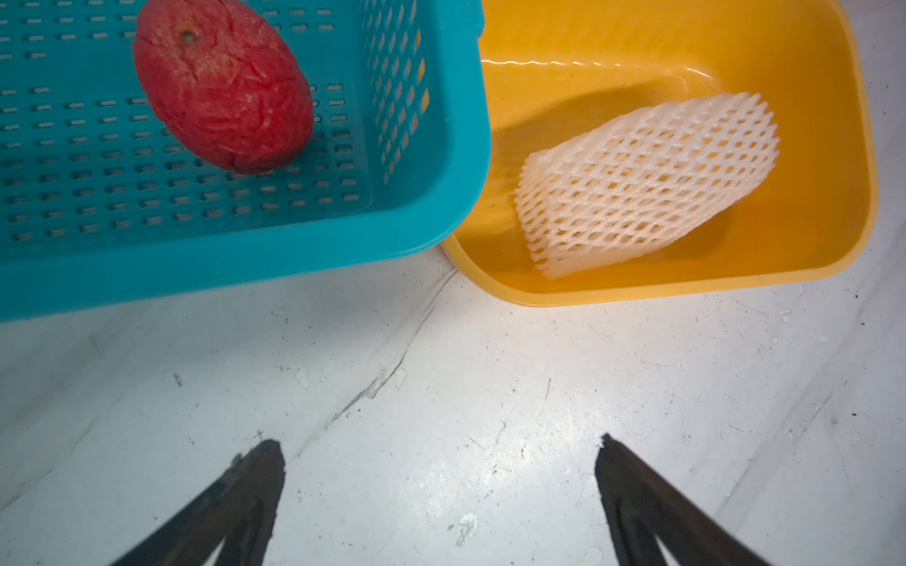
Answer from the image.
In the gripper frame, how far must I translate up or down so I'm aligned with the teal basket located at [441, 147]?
up 7.7 cm

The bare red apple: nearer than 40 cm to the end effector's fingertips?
yes

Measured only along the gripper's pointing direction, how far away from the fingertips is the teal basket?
4.4 cm

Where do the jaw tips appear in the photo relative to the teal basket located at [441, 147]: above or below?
below

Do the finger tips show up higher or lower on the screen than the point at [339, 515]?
higher

